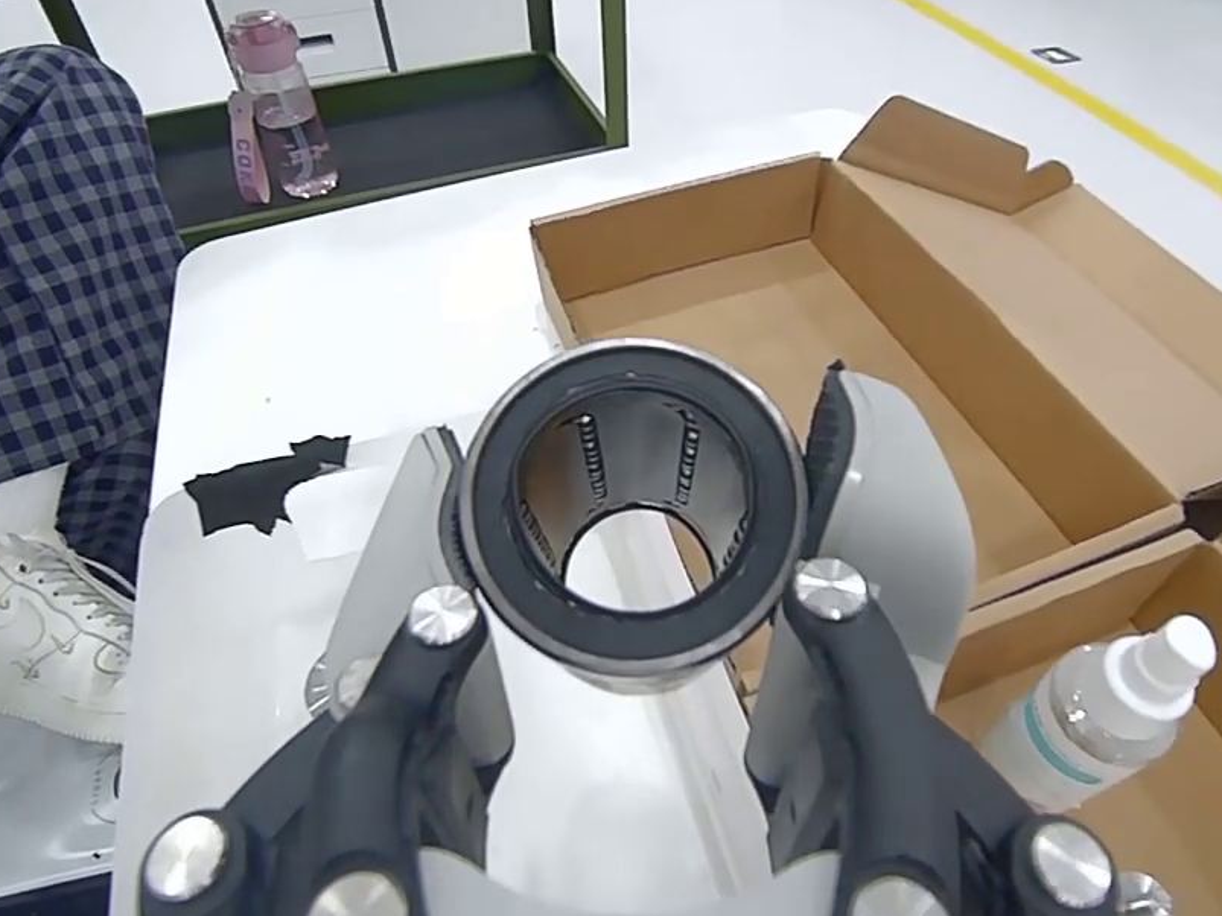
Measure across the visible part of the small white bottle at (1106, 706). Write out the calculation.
True size ≈ 4.0 cm
Opposite edges: (1070, 652), (1146, 766)
Size in the image = √((1146 − 1070)² + (766 − 652)²) = 137 px
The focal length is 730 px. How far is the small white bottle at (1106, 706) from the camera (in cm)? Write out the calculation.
Depth = focal length × true size / size in the image = 730 × 4.0 / 137 = 21.3 cm
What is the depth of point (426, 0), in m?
1.783
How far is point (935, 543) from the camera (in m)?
0.100
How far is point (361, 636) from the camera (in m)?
0.093
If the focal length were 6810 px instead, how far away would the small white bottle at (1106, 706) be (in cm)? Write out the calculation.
Depth = focal length × true size / size in the image = 6810 × 4.0 / 137 = 198.8 cm
